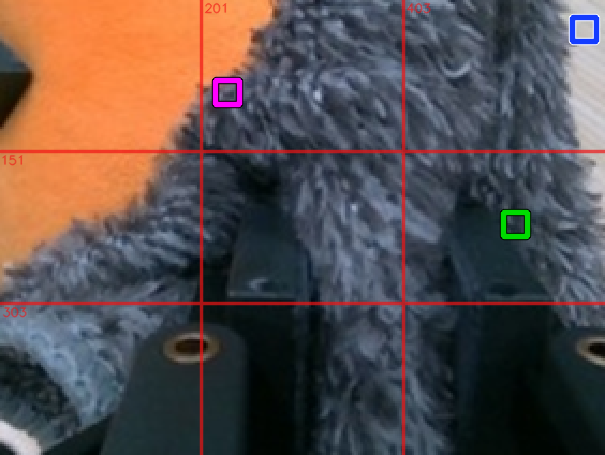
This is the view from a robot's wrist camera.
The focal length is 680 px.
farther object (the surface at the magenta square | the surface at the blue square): the surface at the blue square
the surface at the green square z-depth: 9.5 centimeters
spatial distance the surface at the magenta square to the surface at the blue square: 25.4 centimeters
